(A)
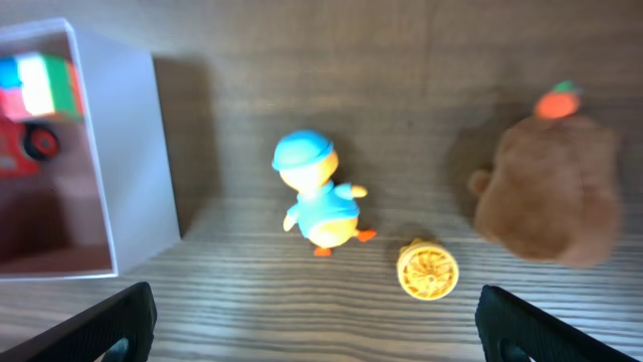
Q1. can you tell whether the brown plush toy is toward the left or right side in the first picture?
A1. right

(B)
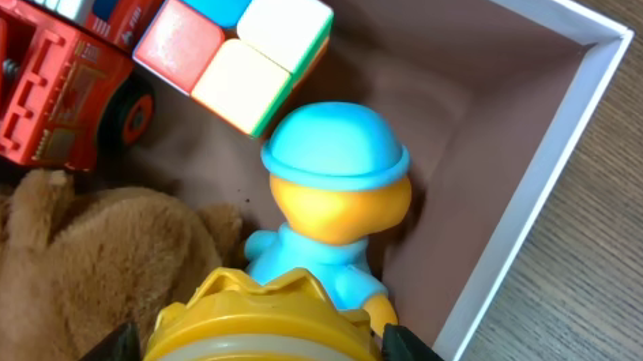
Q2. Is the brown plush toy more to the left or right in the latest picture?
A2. left

